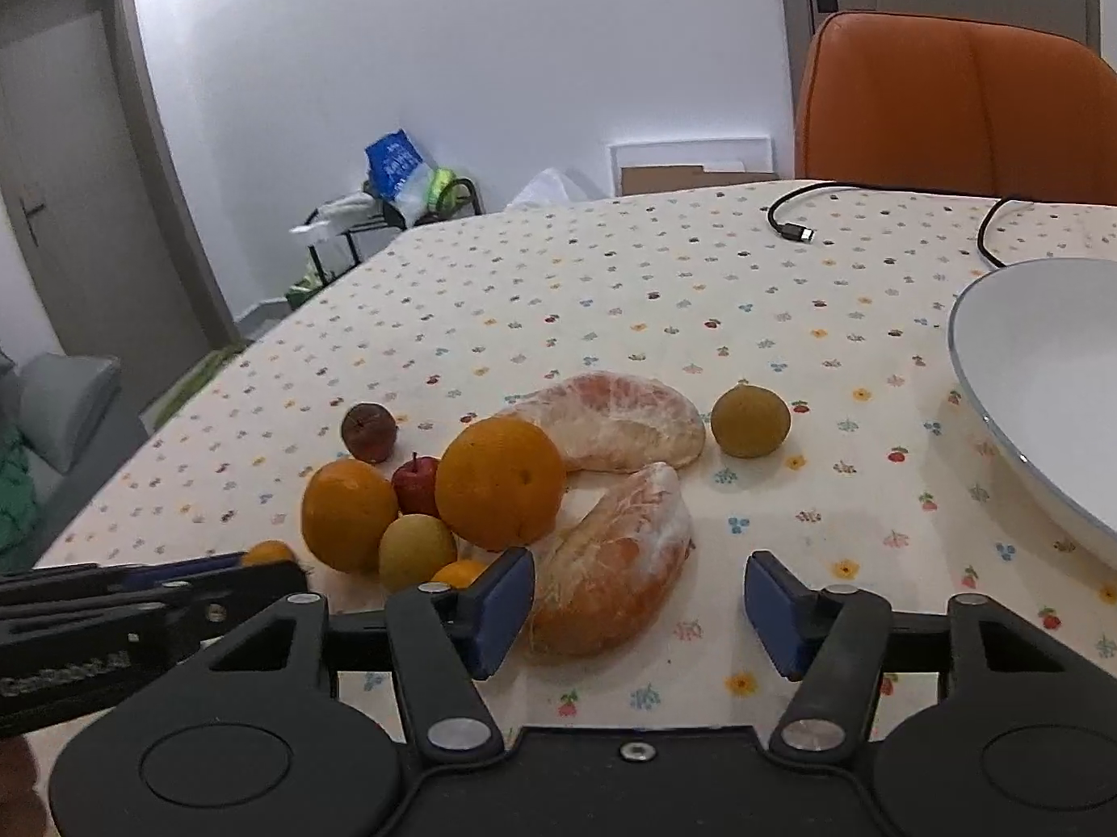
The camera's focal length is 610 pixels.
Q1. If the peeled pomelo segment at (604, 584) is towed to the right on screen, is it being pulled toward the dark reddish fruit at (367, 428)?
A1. no

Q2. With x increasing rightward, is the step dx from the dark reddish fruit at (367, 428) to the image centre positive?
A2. yes

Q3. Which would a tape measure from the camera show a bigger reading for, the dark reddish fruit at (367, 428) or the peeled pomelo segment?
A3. the dark reddish fruit

